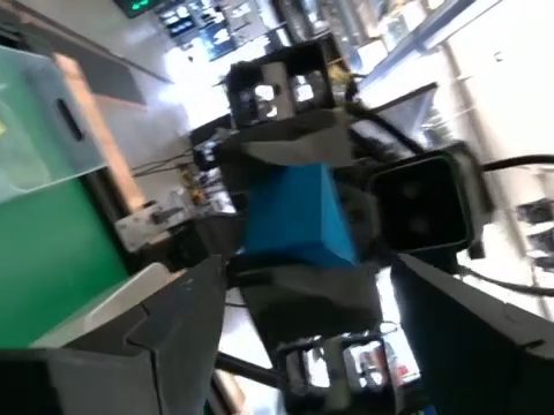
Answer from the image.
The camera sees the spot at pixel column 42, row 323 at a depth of 14.3 inches.
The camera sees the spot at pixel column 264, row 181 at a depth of 5.6 inches.
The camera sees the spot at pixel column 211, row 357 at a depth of 3.6 inches.
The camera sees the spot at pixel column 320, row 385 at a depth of 6.9 inches.
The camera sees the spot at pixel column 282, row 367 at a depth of 7.1 inches.
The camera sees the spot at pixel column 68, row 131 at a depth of 18.3 inches.
